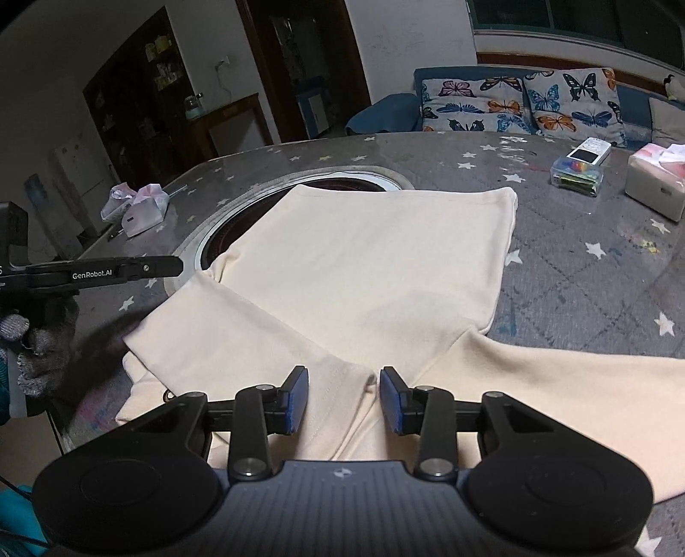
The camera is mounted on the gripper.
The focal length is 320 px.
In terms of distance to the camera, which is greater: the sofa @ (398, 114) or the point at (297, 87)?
The point at (297, 87)

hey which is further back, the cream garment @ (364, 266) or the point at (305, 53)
The point at (305, 53)

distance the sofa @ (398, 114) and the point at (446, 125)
0.31 m

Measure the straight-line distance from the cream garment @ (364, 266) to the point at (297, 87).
3.31 m

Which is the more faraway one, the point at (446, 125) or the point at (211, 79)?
The point at (211, 79)

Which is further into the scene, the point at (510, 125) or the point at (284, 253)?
The point at (510, 125)

